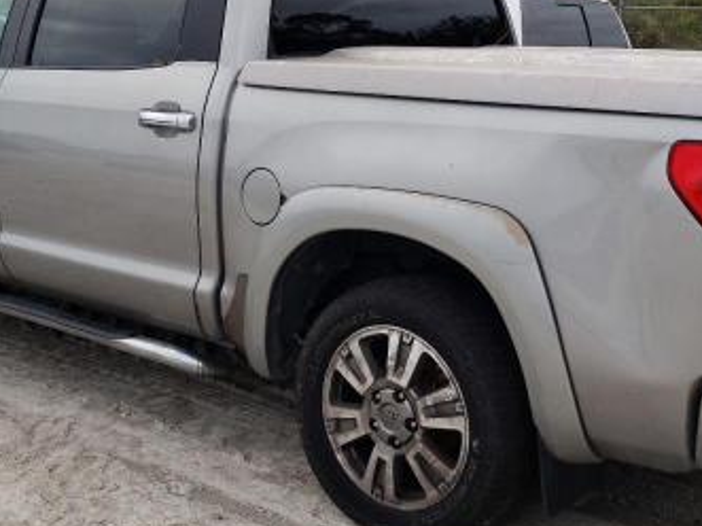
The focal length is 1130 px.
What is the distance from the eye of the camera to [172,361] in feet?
12.9

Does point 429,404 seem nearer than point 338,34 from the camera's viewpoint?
Yes

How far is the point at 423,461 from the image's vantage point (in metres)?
3.31

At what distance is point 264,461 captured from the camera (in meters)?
4.07

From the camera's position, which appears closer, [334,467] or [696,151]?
[696,151]

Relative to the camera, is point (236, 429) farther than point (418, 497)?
Yes

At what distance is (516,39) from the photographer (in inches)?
195

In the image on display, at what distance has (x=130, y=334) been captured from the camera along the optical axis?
423cm

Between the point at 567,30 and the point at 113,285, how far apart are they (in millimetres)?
5643

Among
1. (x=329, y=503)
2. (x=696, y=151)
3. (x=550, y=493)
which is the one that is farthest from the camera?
(x=329, y=503)

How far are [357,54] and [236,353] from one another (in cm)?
112

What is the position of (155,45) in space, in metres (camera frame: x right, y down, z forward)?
(-0.69, -0.77, 3.97)

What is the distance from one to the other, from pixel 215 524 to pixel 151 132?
1318 millimetres

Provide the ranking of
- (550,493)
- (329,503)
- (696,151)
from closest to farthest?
(696,151)
(550,493)
(329,503)

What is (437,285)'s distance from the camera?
326 cm

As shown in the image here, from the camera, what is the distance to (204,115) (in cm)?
367

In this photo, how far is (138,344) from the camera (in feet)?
13.3

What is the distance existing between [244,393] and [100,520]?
1.17 metres

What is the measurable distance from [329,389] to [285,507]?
502 mm

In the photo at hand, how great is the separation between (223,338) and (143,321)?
0.46 meters

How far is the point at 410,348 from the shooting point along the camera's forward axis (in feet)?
10.7

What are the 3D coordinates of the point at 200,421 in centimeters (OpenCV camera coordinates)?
(-59, 62, 444)

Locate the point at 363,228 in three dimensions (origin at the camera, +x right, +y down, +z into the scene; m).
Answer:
(0.04, -0.10, 3.22)
